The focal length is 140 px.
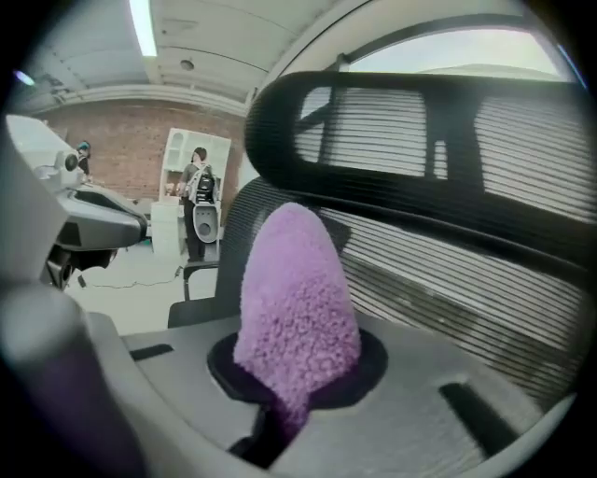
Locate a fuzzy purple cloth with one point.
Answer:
(297, 300)

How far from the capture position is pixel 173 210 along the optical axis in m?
1.521

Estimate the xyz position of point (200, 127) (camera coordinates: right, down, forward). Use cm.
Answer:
(-177.8, -192.4, 182.9)

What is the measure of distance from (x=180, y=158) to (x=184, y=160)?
70 mm

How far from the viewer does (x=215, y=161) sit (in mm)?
1987

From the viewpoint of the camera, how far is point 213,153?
193.5 centimetres

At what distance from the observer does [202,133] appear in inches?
74.60

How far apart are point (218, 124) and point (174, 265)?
2498 mm

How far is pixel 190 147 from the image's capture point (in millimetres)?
1703

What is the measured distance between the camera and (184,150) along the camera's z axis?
5.394ft

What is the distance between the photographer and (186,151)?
167.6 cm

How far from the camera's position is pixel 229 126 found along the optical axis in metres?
2.116

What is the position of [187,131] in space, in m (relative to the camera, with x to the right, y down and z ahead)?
(-1.751, -1.632, 1.552)
